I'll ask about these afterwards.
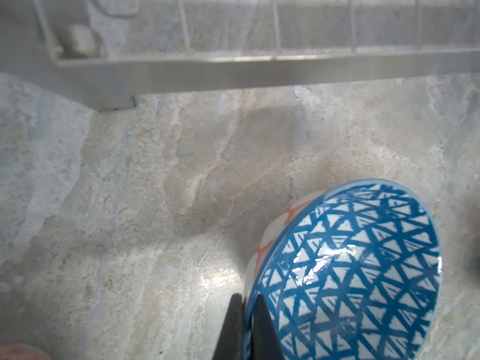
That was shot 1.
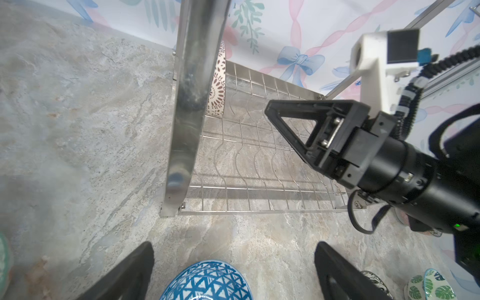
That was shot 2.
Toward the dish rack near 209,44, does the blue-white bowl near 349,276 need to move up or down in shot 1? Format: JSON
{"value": "up"}
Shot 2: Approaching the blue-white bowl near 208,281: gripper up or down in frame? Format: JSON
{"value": "down"}
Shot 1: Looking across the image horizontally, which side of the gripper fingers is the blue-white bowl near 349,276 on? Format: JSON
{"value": "right"}
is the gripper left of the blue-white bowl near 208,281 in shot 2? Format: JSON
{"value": false}
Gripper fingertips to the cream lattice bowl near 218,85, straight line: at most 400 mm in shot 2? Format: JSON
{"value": true}
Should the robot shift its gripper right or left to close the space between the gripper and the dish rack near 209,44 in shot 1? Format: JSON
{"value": "left"}
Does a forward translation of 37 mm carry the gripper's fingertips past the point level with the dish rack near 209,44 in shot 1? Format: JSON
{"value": false}
